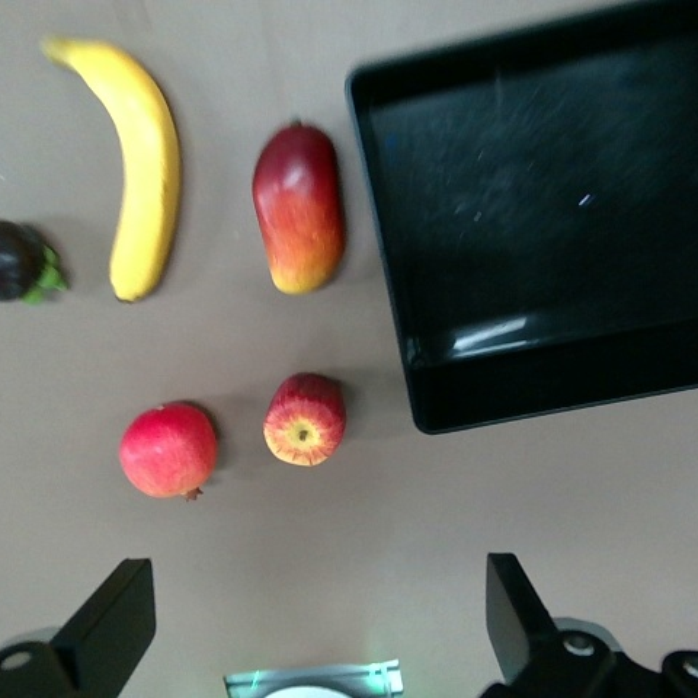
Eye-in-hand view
Prompt: Reading this image like a line of Arabic text, which would you reach first, the apple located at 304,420 or the evenly red round fruit located at 169,444?
Response: The apple.

Prompt: If the apple shifted slightly left in the frame, would the horizontal distance between the apple and the banana shrink?
Response: Yes.

Prompt: Scanning this photo from top to bottom, which do you reach first, the apple or the banana?
Response: The banana.

Prompt: Which side of centre, right or left, is the only one the banana is present in?
Response: Left.

